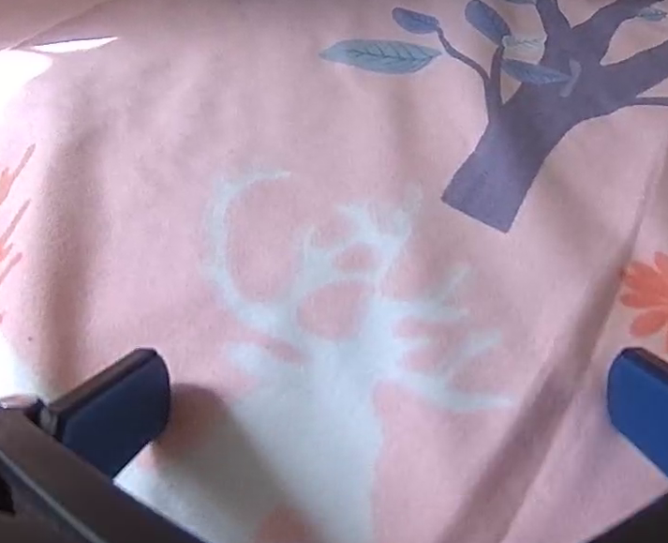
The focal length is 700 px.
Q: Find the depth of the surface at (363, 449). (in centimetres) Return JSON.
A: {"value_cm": 13.9}
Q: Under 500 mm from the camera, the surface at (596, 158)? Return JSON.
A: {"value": true}
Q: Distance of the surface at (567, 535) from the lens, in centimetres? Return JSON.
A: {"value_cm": 12.4}
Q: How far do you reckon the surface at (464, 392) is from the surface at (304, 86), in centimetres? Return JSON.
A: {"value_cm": 12.8}
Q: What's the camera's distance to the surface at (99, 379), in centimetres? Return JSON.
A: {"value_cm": 11.8}
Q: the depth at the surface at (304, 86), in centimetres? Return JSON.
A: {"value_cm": 23.2}
